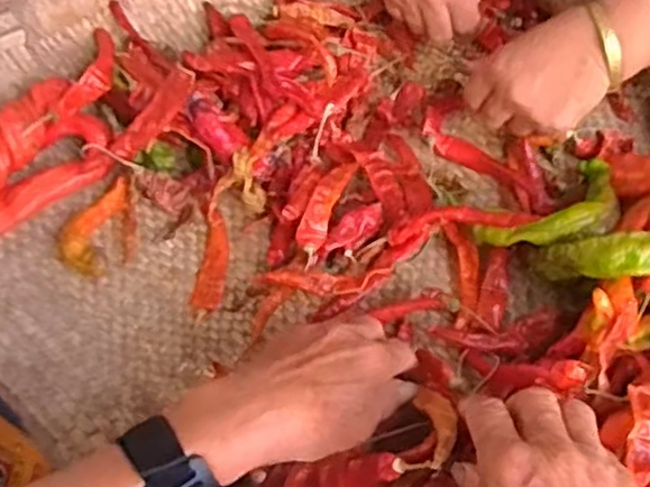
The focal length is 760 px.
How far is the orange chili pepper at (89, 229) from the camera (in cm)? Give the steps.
Edge pixels: (120, 174), (76, 273)
True size ≈ 7.7 cm
Size in the image = √((120 − 76)² + (273 − 174)²) = 108 px
Depth = focal length × true size / size in the image = 760 × 7.7 / 108 = 54.2 cm
